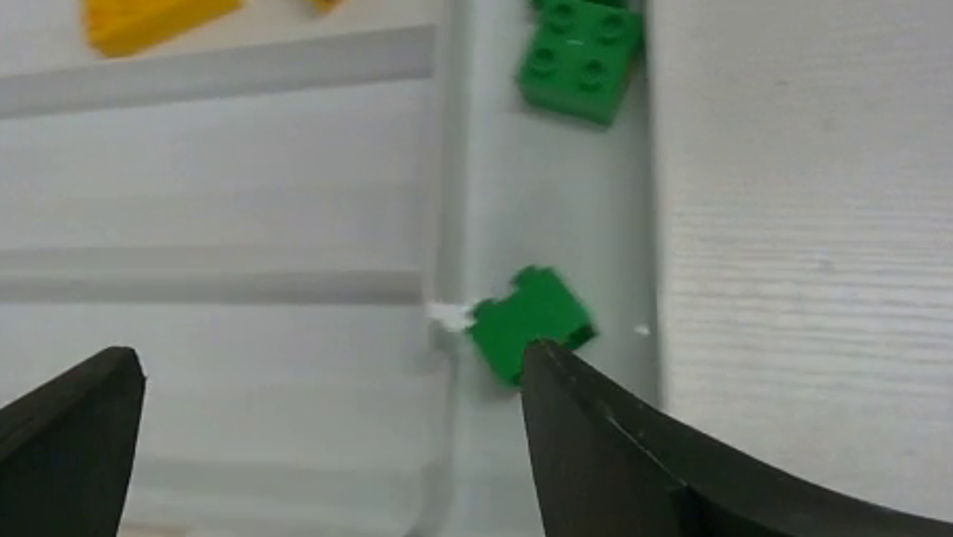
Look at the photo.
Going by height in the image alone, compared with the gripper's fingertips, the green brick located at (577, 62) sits higher.
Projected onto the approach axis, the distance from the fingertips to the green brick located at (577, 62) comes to 12.9 centimetres.
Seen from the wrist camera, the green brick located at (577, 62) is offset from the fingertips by 7.4 centimetres right.
